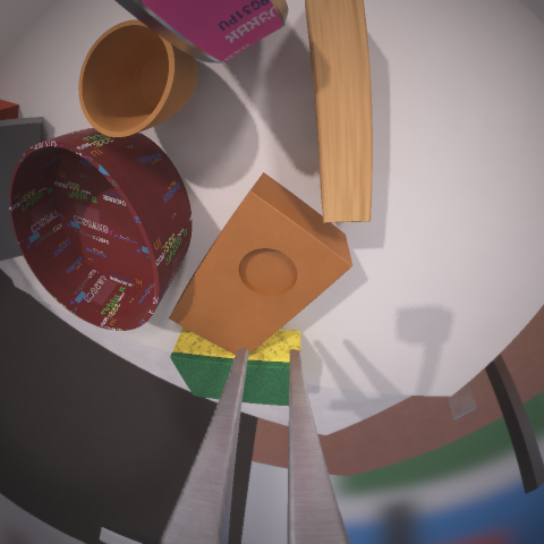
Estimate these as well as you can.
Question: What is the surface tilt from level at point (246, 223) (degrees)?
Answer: ~0 deg.

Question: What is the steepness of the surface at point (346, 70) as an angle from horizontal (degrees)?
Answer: ~0 deg.

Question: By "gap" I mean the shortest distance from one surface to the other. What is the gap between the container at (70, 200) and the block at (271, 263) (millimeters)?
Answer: ~10 millimetres.

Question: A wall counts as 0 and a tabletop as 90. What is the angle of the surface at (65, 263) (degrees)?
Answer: ~2 deg.

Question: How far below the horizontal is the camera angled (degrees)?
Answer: ~53 deg.

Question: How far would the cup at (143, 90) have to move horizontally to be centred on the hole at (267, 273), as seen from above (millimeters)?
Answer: ~114 millimetres.

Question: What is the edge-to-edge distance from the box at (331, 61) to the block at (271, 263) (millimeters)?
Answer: ~8 millimetres.

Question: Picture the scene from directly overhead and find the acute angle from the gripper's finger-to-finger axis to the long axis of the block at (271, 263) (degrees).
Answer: ~53 deg.

